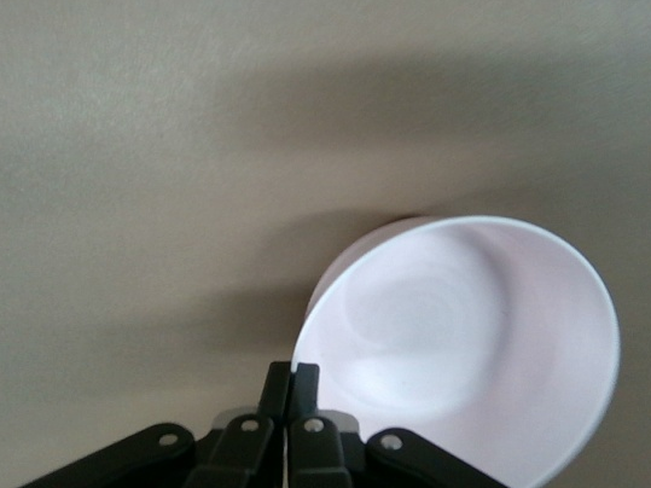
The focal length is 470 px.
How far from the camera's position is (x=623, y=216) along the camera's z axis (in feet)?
0.63

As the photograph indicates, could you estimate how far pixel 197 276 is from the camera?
0.636 ft

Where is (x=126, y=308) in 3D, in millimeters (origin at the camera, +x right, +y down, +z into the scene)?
(-84, 27, 197)

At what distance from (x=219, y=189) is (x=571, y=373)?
0.15m

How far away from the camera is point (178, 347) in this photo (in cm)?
20.2

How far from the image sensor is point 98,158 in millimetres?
179

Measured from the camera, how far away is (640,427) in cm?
22.1

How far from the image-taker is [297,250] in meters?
0.19

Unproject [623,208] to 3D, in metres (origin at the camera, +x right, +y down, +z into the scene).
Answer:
(0.123, -0.015, 0.192)

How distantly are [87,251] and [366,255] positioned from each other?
11.3 cm

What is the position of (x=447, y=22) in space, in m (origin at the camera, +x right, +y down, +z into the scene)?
(0.045, -0.082, 0.170)

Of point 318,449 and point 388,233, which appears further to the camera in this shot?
point 388,233

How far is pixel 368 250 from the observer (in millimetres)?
170

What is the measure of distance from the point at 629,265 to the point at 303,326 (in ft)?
0.48

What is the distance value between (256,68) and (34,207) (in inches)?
4.09

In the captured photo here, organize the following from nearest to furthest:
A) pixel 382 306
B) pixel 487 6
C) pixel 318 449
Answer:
pixel 318 449 → pixel 487 6 → pixel 382 306

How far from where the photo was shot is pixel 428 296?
7.77 inches

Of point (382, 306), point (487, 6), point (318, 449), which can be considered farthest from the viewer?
point (382, 306)

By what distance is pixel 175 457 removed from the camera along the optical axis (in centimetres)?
10.7

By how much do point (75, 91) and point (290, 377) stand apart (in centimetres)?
13.1

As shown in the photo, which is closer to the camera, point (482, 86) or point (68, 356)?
point (482, 86)

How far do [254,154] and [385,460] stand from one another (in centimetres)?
12.0
